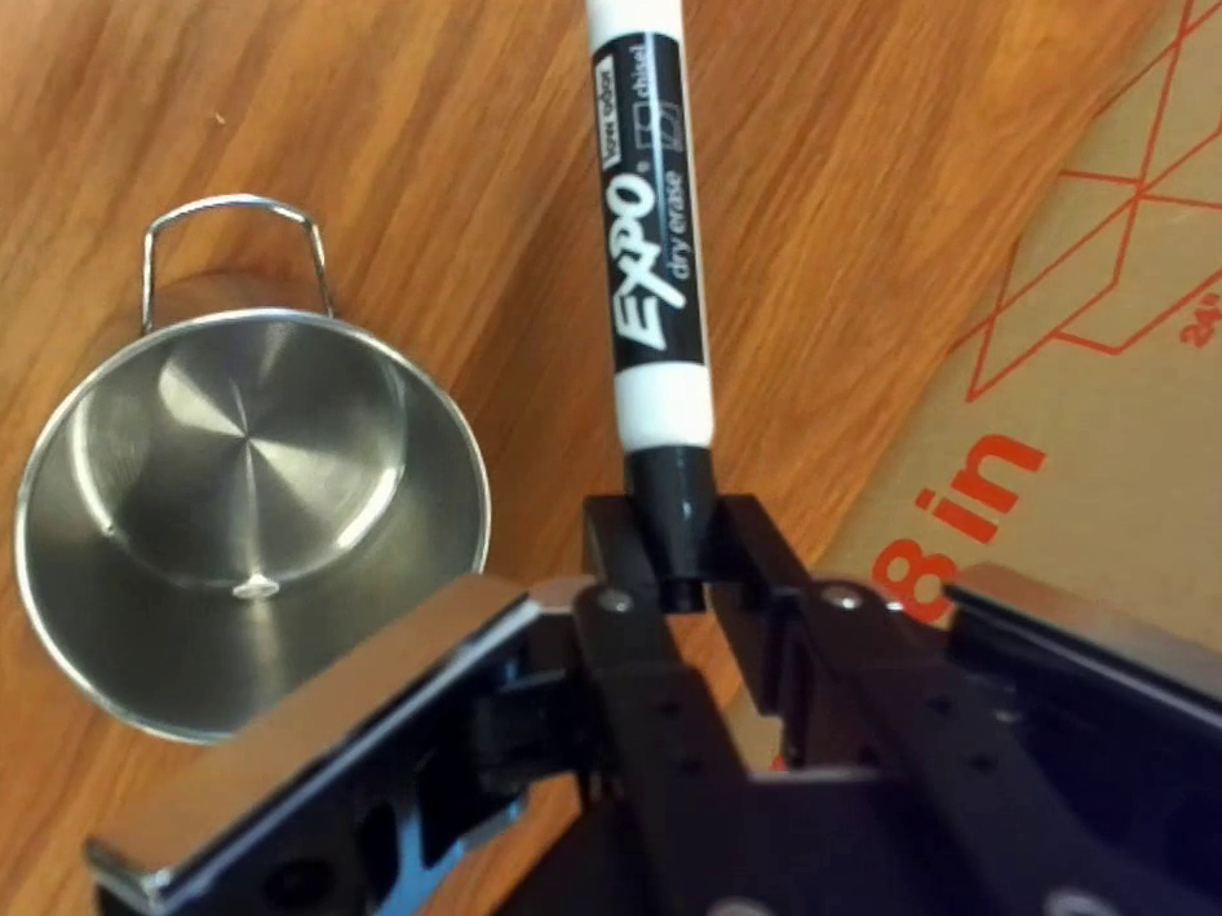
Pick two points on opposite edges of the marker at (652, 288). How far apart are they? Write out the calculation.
Actual span ≈ 1.6 cm
Opposite edges: (608, 292), (703, 284)
Span in pixels = √((703 - 608)² + (292 - 284)²) = 95 px
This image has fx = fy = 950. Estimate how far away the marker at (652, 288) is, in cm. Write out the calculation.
Depth = focal length · actual span / span in pixels = 950 · 1.6 / 95 = 16.0 cm
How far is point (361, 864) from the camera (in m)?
0.09
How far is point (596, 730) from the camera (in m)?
0.11
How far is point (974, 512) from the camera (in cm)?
30.2
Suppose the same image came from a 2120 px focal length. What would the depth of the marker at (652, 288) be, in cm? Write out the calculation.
Depth = focal length · actual span / span in pixels = 2120 · 1.6 / 95 = 35.7 cm
